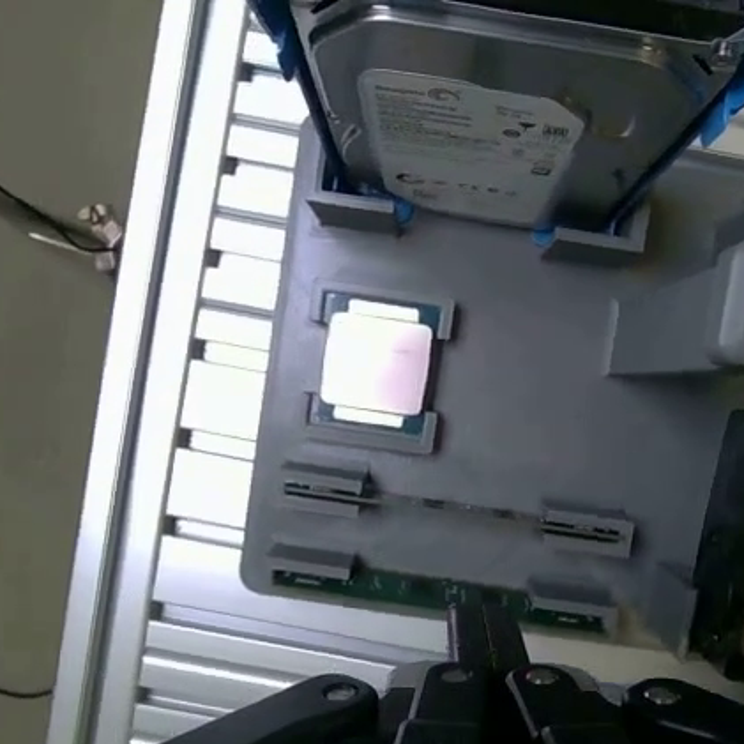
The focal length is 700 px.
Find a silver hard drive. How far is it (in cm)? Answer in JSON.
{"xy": [479, 124], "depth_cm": 19.3}
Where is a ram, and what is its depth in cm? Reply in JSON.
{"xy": [400, 585], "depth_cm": 29.2}
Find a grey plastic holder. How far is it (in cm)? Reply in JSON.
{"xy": [534, 425], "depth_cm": 29.9}
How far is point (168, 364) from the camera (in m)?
0.31
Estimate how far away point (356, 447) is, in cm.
29.9
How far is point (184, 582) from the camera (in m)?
0.31
